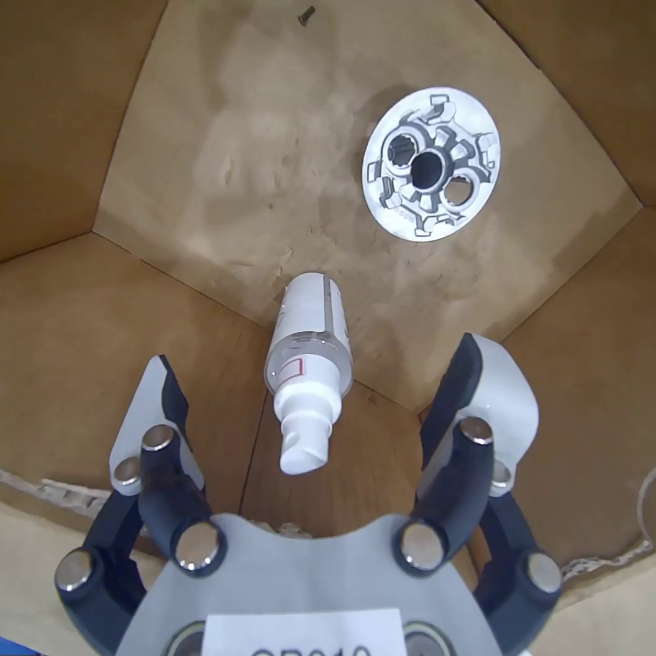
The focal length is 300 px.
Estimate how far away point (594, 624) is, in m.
0.12
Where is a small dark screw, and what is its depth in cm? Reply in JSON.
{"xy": [309, 12], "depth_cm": 14.0}
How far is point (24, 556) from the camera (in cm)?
8.7
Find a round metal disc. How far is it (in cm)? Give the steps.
Location: (432, 163)
Endpoints: (389, 231), (472, 97)
Apparent span = √((472 − 389)² + (231 − 97)²) = 158 px
Real span ≈ 8.1 cm
Depth = focal length × real span / apparent span = 300 × 8.1 / 158 = 15.4 cm
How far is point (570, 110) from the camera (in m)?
0.16
